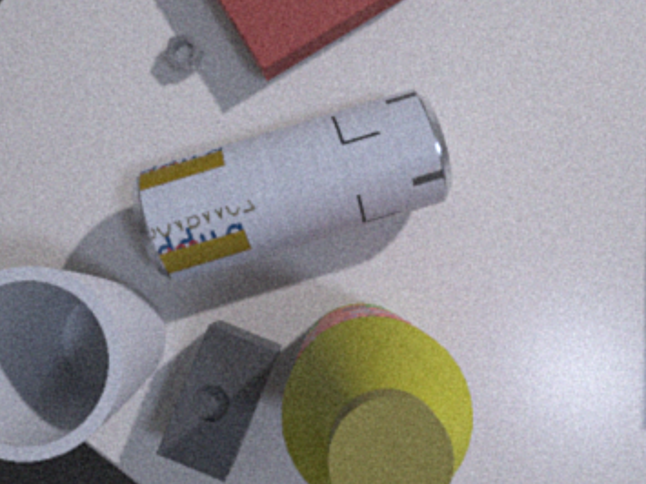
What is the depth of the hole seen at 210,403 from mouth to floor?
about 0.5 centimetres
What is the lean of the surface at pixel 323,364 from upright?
about 27 deg
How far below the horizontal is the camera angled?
about 87 deg
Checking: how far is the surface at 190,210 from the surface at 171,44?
about 9.8 centimetres
